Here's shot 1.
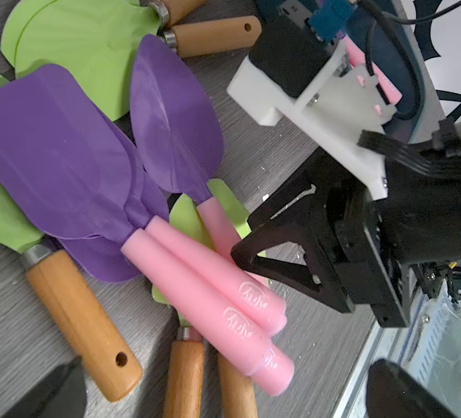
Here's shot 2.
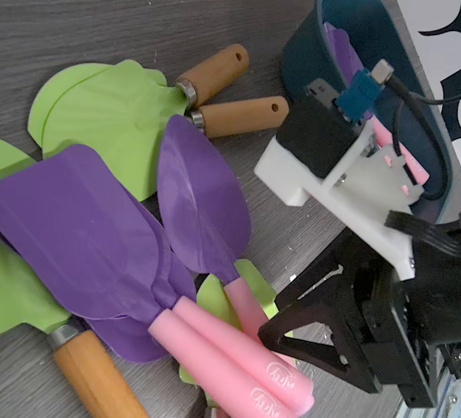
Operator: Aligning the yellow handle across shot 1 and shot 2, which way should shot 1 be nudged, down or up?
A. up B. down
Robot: B.
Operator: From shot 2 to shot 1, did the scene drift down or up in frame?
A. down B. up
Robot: B.
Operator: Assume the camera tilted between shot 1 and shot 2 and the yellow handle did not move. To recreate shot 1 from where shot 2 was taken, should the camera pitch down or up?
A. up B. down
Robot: B.
